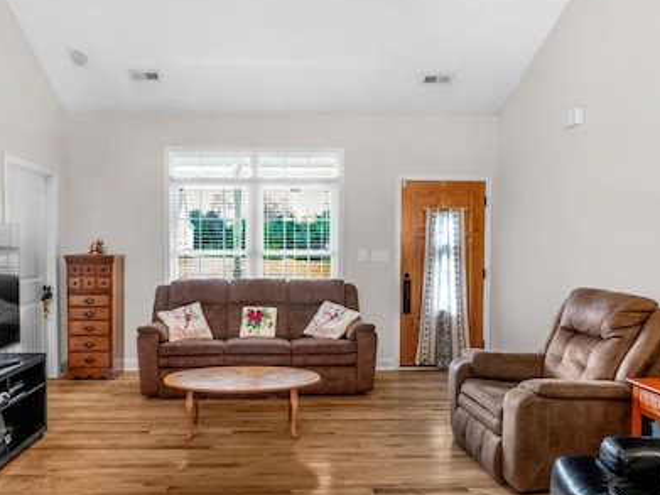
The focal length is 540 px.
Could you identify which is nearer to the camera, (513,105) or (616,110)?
(616,110)

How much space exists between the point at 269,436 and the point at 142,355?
61.0 inches

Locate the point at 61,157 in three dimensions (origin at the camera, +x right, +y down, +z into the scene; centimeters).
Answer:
(-275, -91, 541)

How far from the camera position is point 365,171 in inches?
229

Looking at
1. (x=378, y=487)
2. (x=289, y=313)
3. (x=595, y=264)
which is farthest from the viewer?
(x=289, y=313)

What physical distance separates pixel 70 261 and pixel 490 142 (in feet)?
14.6

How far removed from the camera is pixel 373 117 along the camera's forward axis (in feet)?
19.1

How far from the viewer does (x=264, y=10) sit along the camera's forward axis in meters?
4.52

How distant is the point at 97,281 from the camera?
5.05m

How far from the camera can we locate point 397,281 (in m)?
5.81

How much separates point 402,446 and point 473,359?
750 millimetres

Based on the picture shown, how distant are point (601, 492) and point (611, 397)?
1117mm

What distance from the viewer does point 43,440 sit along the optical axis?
350 centimetres

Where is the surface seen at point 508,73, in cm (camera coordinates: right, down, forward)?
(168, -164, 537)

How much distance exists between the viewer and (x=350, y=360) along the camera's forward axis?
476 cm

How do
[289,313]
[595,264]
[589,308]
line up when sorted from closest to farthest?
[589,308] < [595,264] < [289,313]

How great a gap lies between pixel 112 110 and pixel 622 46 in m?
4.55

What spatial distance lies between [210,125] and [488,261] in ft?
10.7

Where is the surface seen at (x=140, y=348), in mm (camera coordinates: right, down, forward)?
(-1645, 880, 4570)

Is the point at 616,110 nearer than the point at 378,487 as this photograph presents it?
No

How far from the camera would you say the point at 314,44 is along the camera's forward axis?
4887mm

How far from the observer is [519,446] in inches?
113
